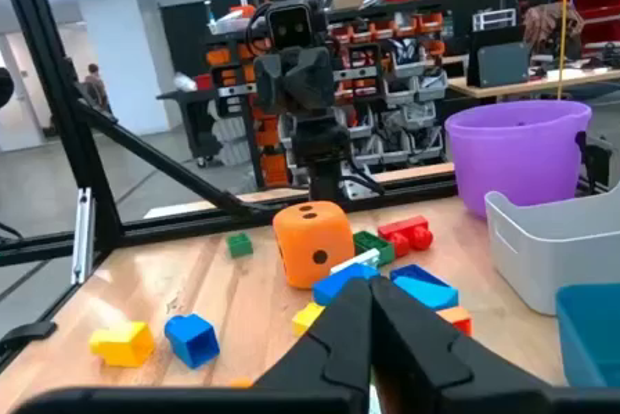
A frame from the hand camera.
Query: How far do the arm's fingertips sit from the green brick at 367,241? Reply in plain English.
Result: I'd put it at 44.6 centimetres.
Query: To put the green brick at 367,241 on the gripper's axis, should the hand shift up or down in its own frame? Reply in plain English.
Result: In the end effector's frame, the vertical direction toward the green brick at 367,241 is down.
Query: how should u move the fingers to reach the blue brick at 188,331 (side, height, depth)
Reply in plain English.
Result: About 13.6 centimetres to the left, 19.3 centimetres down and 26.0 centimetres forward.
